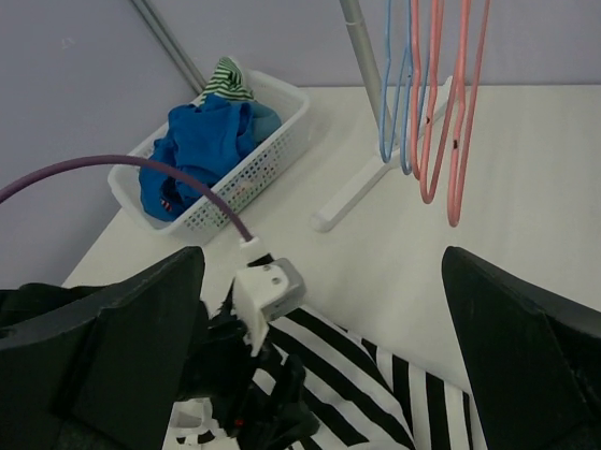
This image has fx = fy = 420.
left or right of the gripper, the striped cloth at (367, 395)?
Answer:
Right.
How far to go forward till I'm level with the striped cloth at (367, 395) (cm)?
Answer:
5.2 cm.
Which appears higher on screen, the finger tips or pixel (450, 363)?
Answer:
The finger tips.
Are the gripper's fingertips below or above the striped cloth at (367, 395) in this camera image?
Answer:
Above.
